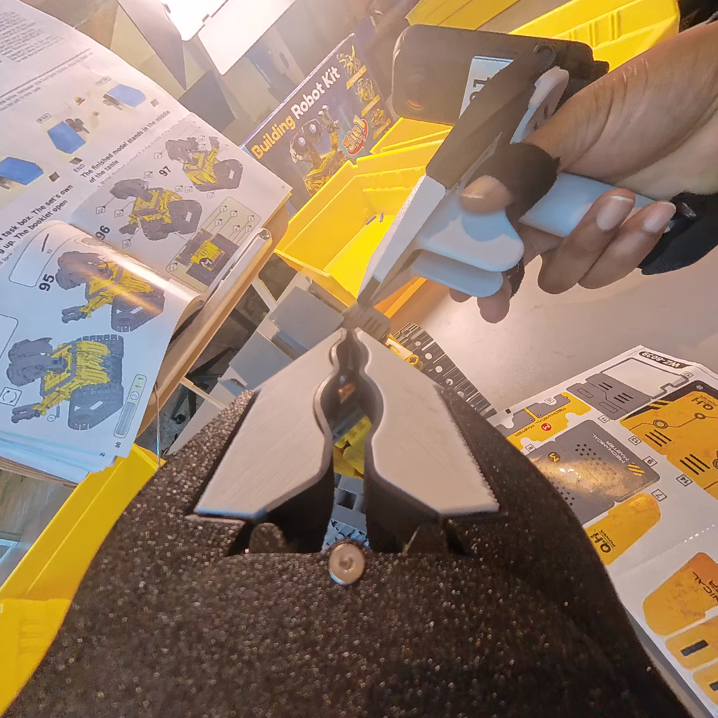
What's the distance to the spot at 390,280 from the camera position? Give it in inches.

about 6.4 inches

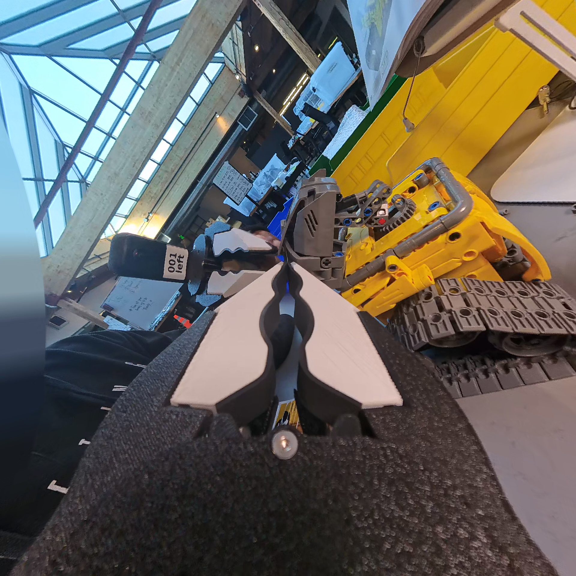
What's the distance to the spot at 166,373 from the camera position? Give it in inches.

about 2.8 inches

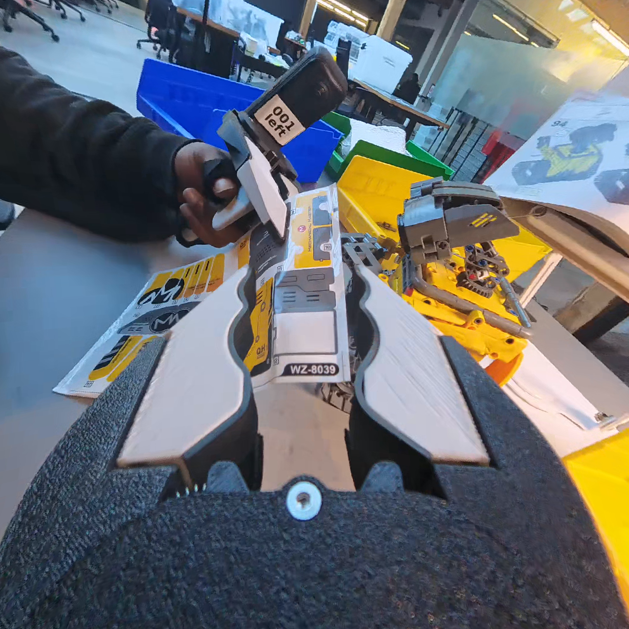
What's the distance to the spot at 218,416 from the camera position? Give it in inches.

about 2.8 inches

